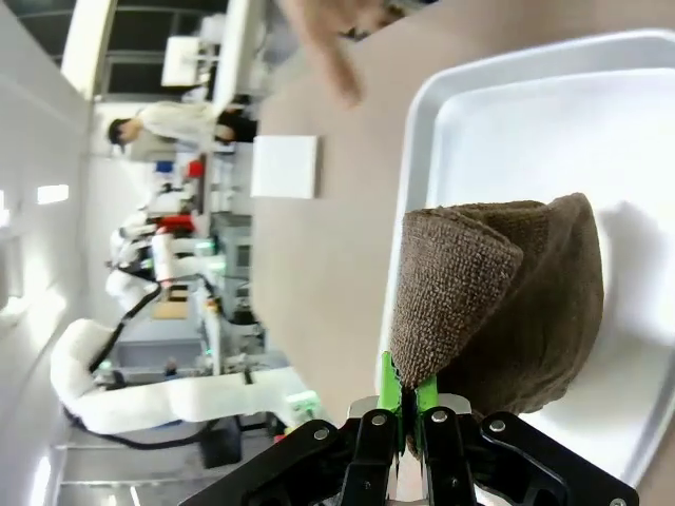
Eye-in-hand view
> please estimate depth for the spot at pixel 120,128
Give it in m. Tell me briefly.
Roughly 2.04 m from the viewpoint.
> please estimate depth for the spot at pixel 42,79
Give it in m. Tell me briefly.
Roughly 2.62 m from the viewpoint.
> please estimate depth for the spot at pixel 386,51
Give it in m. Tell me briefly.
Roughly 0.43 m from the viewpoint.
